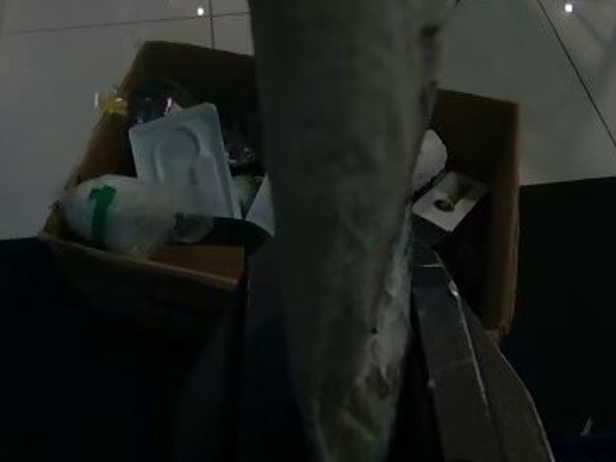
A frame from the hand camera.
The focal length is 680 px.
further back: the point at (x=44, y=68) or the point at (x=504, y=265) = the point at (x=44, y=68)
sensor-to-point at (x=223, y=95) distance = 74.3 cm
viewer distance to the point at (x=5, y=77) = 92.4 cm
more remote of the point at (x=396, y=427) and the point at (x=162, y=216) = the point at (x=162, y=216)
